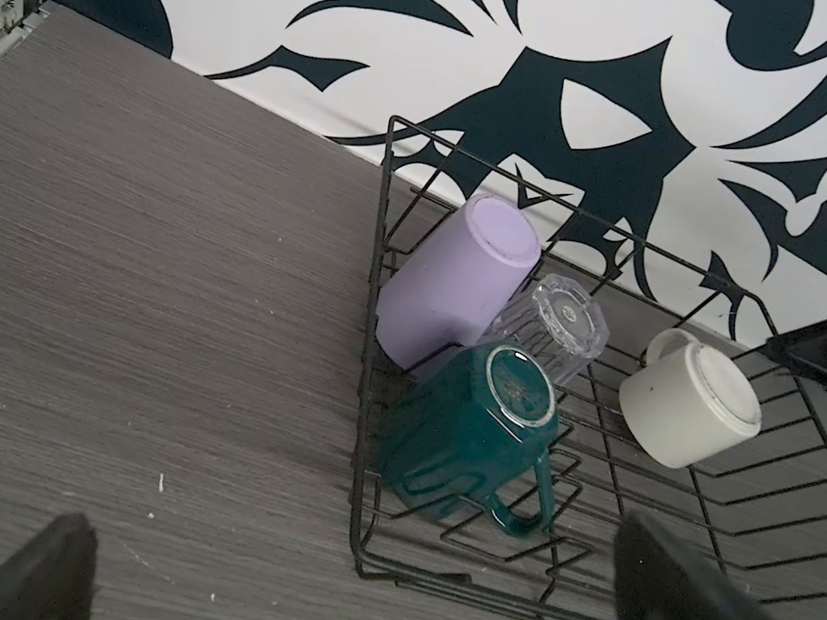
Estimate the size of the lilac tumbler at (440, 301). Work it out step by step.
Real size: about 14.4 cm
Endpoints: (391, 358), (521, 211)
Size in pixels = sqrt((521 - 391)^2 + (358 - 211)^2) = 196 px
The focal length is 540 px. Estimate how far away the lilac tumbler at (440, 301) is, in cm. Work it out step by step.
Depth = focal length * real size / size in pixels = 540 * 14.4 / 196 = 39.7 cm
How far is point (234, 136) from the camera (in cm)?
53.8
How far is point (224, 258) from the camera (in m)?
0.447
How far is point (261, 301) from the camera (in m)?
0.440
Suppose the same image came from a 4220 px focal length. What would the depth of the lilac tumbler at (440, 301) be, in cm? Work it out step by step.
Depth = focal length * real size / size in pixels = 4220 * 14.4 / 196 = 310.0 cm
